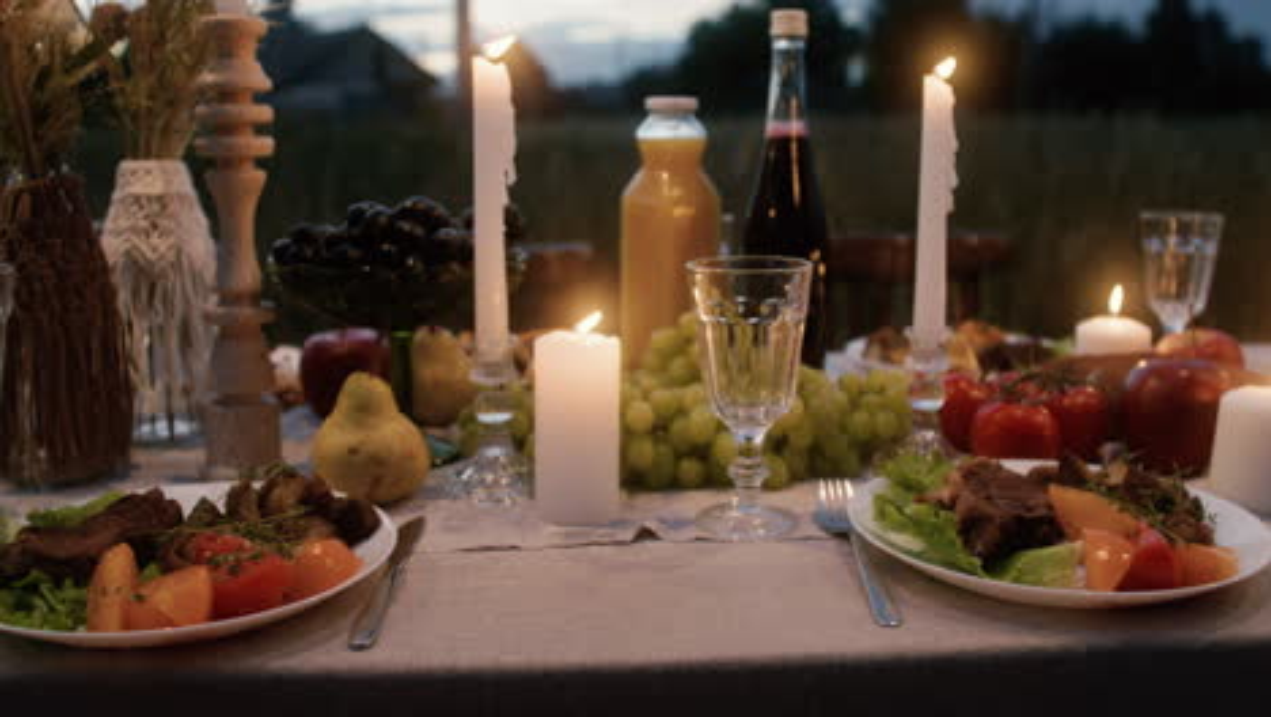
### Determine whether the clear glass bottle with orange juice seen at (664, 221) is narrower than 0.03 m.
No.

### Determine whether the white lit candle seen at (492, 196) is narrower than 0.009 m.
No.

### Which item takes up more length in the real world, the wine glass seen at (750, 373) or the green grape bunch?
The bigger one is the green grape bunch.

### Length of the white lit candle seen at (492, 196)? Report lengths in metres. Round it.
Approximately 0.2 m.

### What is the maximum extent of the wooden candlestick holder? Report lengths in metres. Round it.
Probably 0.3 m.

